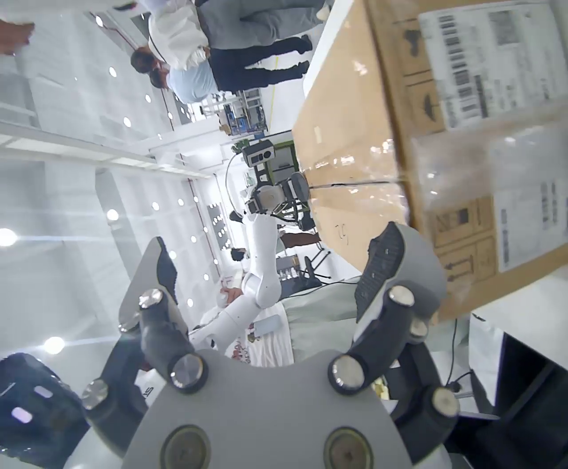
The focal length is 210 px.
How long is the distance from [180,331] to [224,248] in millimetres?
7098

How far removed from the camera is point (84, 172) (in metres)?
3.736

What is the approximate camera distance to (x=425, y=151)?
13.2 cm

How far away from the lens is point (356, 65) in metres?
0.147

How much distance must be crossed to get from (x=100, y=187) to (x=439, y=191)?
210.05 inches

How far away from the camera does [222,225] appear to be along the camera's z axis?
22.679 feet

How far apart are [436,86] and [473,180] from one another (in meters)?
0.068

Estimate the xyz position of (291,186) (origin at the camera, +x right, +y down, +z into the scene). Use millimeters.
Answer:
(29, -81, 439)

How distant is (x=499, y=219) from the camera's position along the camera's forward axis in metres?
0.144

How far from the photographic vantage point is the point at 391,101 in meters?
0.127

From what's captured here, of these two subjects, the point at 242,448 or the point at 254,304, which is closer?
the point at 242,448

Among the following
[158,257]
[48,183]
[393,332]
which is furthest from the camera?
[48,183]

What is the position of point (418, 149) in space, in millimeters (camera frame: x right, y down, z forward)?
(92, -50, 132)

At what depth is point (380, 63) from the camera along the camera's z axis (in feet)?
0.403

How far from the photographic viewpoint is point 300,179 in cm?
42.1

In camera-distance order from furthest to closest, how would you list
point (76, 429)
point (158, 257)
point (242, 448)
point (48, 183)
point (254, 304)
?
point (48, 183), point (254, 304), point (76, 429), point (158, 257), point (242, 448)

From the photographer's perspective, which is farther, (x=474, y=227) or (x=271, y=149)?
(x=271, y=149)

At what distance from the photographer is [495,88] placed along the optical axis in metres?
0.126

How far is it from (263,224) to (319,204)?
8.40 inches

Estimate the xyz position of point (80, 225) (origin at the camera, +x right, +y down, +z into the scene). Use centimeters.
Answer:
(-341.3, -1.4, 352.7)

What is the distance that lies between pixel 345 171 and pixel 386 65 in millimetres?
113

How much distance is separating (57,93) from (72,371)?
14.584 ft

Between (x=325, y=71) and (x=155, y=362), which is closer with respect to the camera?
(x=155, y=362)
